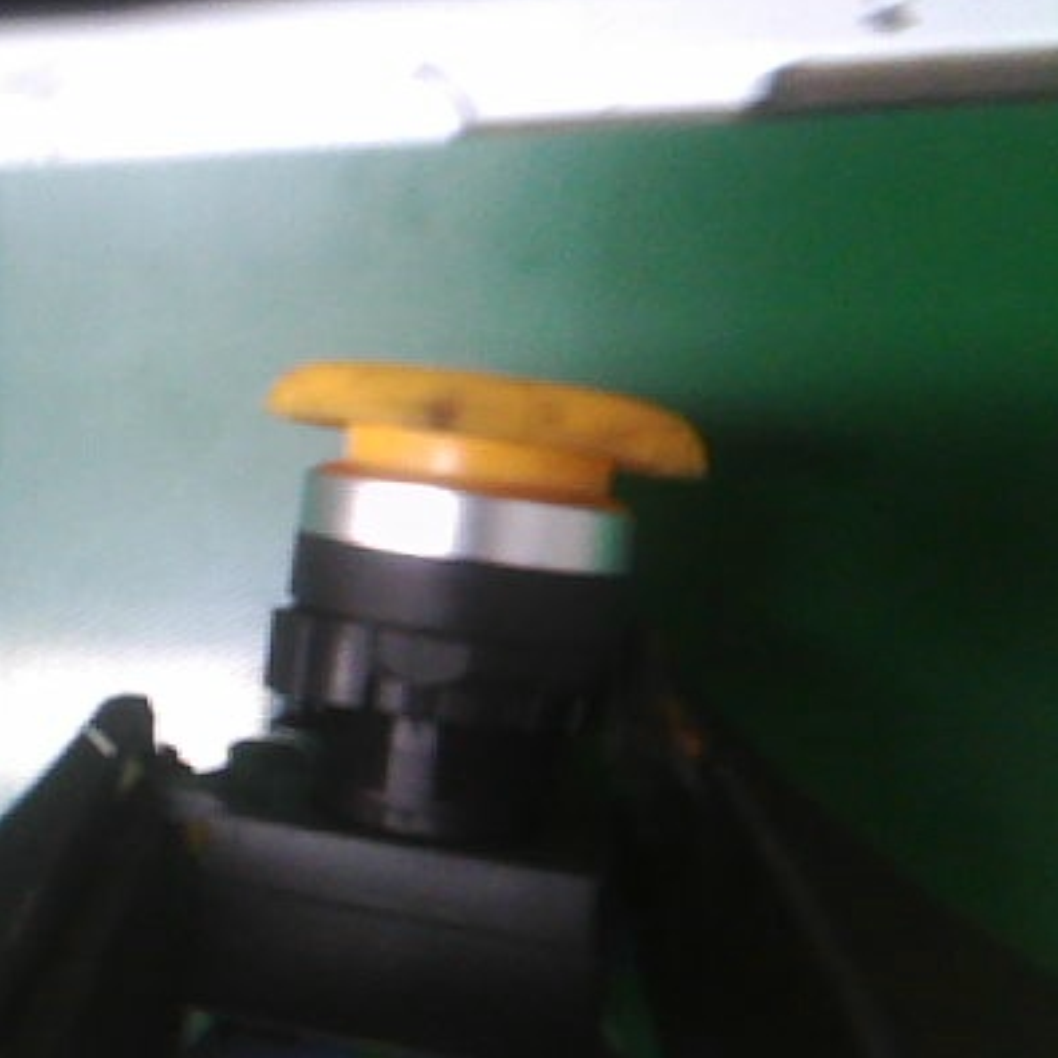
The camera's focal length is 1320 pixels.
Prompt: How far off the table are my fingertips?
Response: Approx. 0.029 m

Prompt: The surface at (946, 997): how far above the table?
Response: Approx. 0.072 m

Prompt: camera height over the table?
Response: Approx. 0.148 m

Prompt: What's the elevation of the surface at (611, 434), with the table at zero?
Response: Approx. 0.045 m

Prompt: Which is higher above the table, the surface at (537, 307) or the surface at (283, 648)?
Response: The surface at (283, 648)

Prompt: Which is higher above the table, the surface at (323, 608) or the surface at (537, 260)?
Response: The surface at (323, 608)

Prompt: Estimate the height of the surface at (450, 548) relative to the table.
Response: Approx. 0.050 m

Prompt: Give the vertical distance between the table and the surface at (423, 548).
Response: Approx. 0.050 m

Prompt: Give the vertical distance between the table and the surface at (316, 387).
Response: Approx. 0.045 m

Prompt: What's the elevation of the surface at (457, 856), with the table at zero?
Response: Approx. 0.052 m

